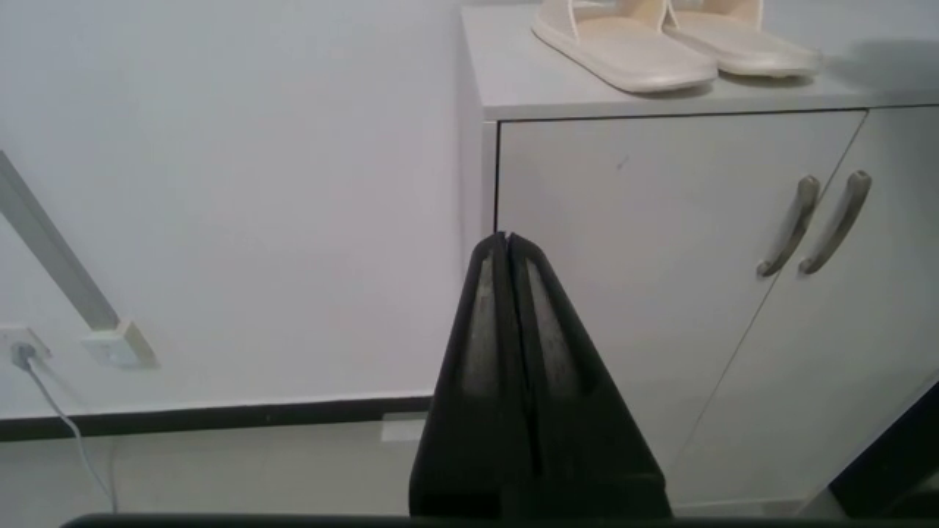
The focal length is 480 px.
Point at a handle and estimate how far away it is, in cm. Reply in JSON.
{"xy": [859, 181], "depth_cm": 38.1}
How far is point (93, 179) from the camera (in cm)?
65.8
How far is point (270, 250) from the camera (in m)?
0.754
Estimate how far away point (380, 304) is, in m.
0.843
